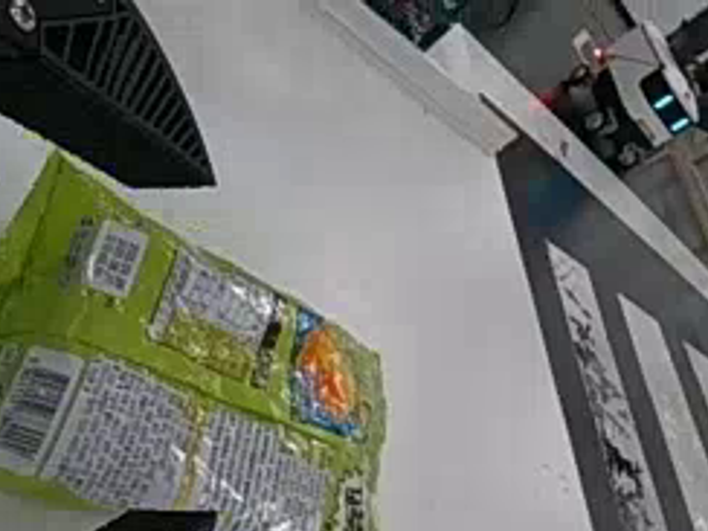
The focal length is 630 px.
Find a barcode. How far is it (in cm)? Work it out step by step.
Location: (42, 384)
Opposite edges: (15, 450), (48, 369)
Size in pixels = sqrt((48 - 15)^2 + (450 - 369)^2) = 87 px
True size: about 3.2 cm
Depth = focal length * true size / size in pixels = 630 * 3.2 / 87 = 23.2 cm
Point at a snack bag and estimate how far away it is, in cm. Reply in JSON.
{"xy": [137, 384], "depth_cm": 27.0}
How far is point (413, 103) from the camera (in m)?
0.726
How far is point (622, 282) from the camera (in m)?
3.674
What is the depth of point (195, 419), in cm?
28.6
